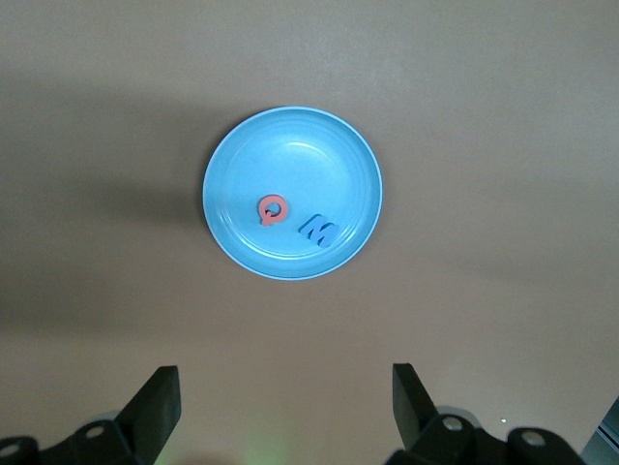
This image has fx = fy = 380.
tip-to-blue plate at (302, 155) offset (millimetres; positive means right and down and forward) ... 3, -117, 267
